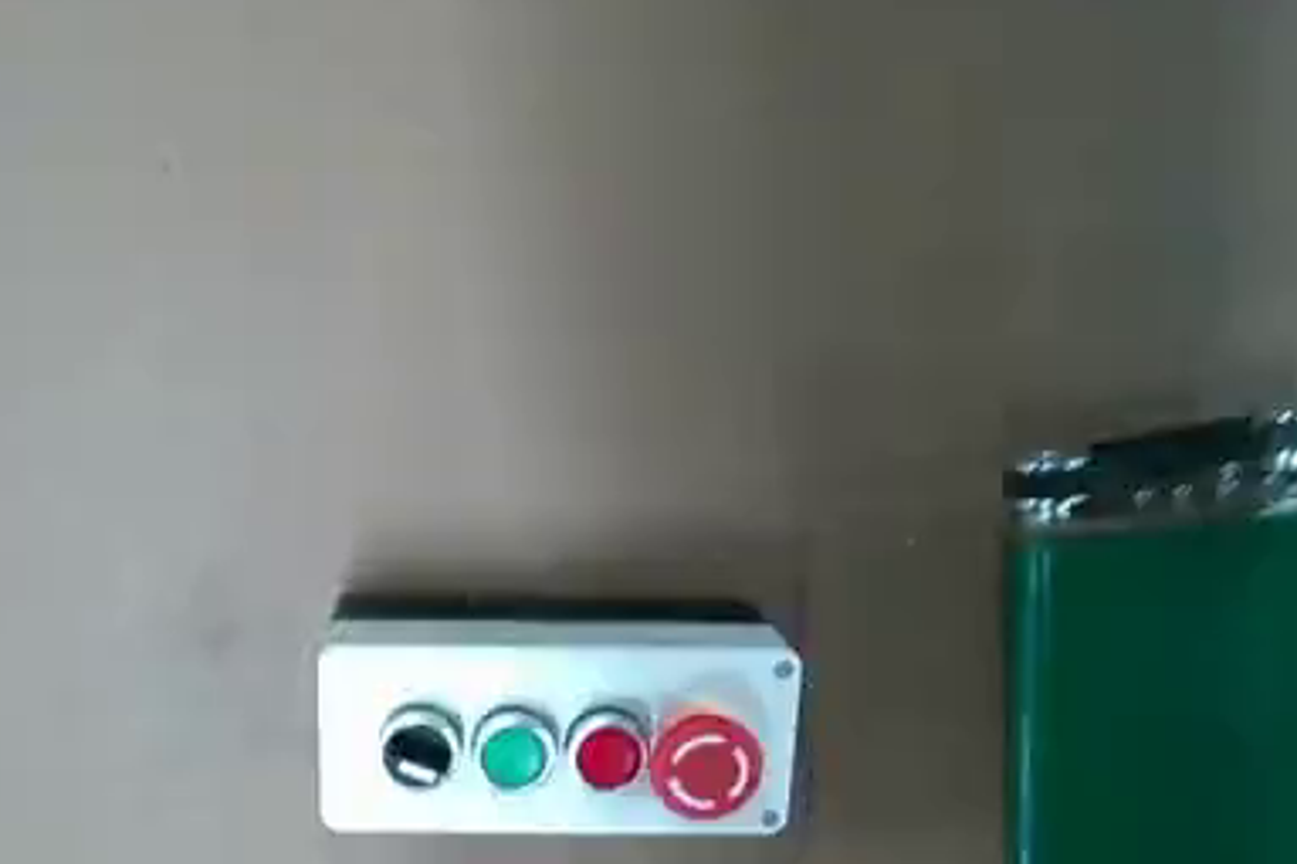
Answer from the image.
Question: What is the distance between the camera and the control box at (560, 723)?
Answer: Approximately 46.4 cm

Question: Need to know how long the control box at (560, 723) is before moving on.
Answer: Approximately 17.0 cm

